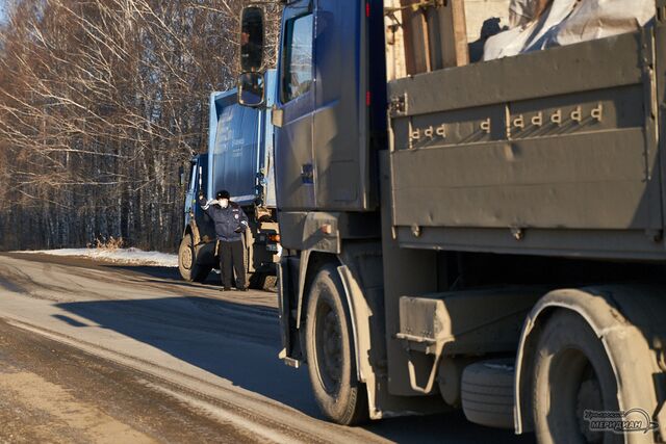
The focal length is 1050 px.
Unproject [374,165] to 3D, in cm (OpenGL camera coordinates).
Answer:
(25, 34, -637)

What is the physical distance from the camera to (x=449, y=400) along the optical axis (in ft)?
18.8

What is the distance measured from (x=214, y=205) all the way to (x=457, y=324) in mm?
13105

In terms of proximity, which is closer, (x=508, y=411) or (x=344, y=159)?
(x=508, y=411)

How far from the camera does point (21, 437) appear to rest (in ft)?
22.2

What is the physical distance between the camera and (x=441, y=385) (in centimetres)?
580

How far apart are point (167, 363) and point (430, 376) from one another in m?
4.58

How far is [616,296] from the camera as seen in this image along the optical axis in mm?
4332

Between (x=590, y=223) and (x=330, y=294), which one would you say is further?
(x=330, y=294)

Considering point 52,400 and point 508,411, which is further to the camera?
point 52,400

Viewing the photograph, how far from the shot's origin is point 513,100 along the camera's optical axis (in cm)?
478

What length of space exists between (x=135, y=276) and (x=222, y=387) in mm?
15284

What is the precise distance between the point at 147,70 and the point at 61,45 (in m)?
5.73

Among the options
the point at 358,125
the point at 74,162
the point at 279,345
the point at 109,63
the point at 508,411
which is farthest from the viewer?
the point at 74,162

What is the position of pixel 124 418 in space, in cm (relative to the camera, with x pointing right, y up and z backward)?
(-146, -137, -731)

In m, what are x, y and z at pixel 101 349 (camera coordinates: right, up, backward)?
(-2.40, -1.32, -10.84)

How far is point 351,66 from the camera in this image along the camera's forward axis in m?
6.63

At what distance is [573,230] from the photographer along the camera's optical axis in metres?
4.45

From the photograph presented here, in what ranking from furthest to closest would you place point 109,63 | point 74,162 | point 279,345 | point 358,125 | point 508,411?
point 74,162
point 109,63
point 279,345
point 358,125
point 508,411

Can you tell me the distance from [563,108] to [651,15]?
534 millimetres

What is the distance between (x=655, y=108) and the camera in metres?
3.98

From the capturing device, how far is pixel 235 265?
61.9 ft

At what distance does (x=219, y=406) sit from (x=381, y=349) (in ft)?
5.92
